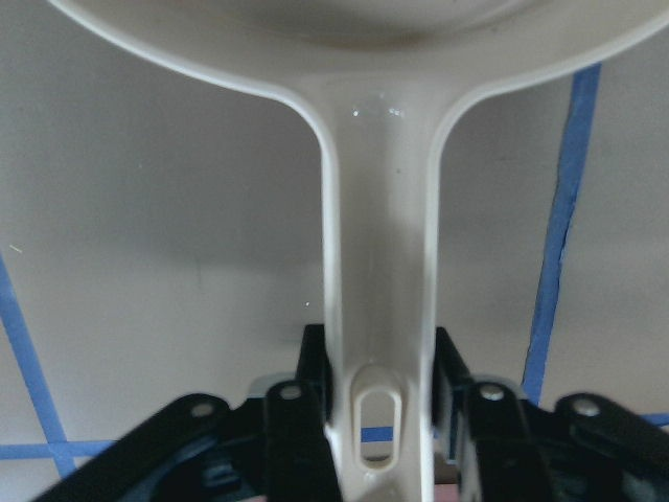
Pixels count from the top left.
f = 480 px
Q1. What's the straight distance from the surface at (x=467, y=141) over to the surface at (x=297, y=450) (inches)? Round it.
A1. about 5 in

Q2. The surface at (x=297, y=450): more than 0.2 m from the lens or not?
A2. no

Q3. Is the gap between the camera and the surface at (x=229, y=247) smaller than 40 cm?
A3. yes

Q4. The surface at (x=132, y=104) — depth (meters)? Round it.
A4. about 0.17 m

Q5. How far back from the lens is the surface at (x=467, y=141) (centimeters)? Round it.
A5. about 18 cm

